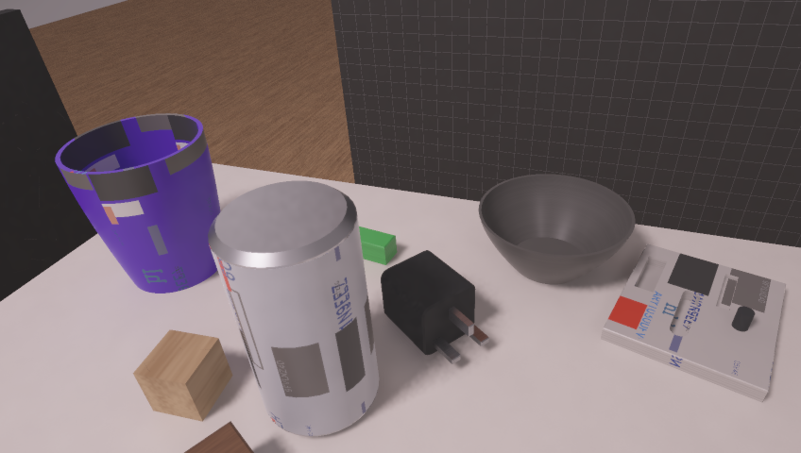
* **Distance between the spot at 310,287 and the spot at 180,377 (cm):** 11.0
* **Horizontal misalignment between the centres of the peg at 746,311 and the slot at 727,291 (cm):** 3.1
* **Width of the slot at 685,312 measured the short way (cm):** 1.0
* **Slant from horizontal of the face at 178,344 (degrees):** 0
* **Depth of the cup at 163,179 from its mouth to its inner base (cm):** 10.2
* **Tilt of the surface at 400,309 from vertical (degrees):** 0
